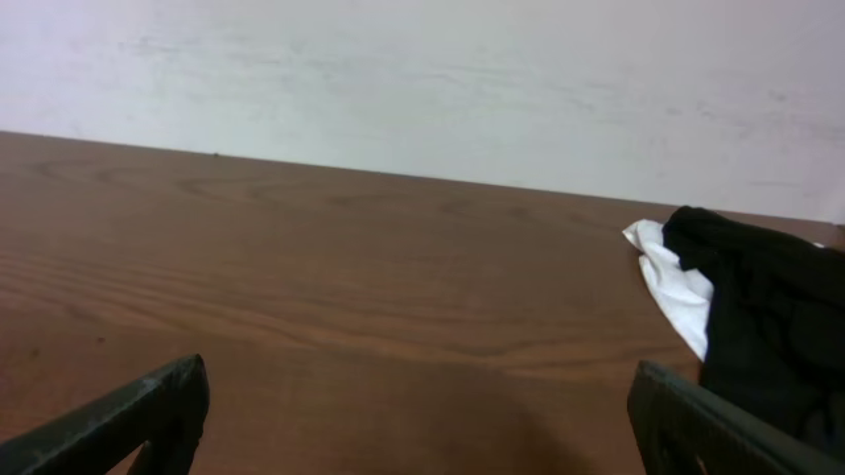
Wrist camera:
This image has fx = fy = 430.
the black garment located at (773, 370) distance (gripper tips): 360 mm
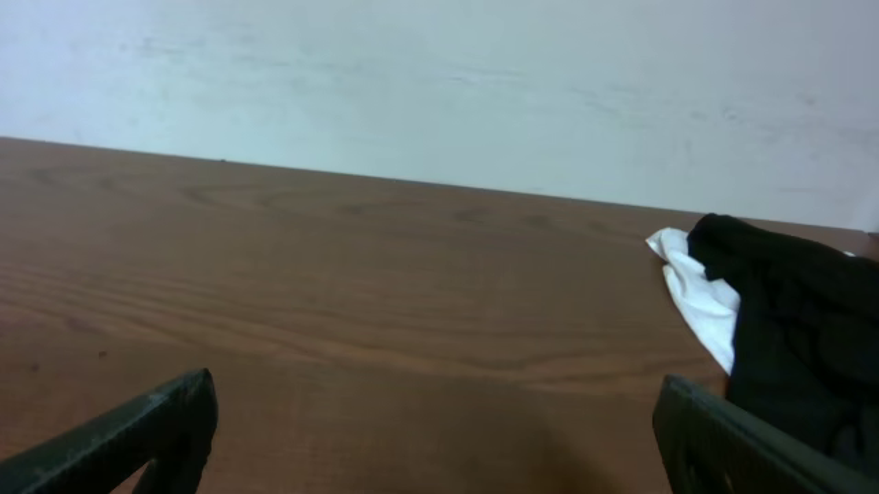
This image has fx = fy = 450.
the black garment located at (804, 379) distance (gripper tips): 364 mm
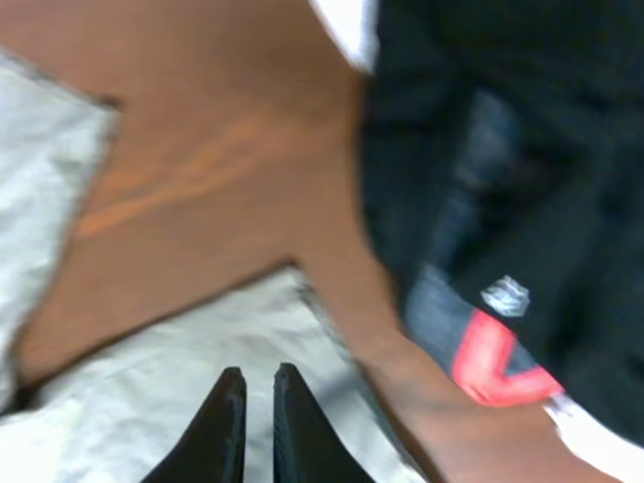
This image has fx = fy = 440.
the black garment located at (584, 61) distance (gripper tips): 289 mm
